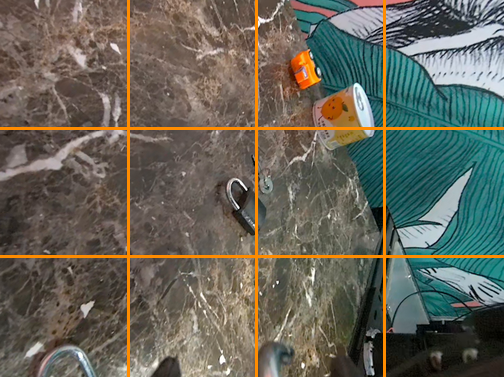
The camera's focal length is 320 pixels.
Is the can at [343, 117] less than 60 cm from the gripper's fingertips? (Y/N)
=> Y
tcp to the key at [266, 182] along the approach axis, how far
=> 23.6 cm
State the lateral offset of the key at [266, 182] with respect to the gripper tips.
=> right 1.9 cm
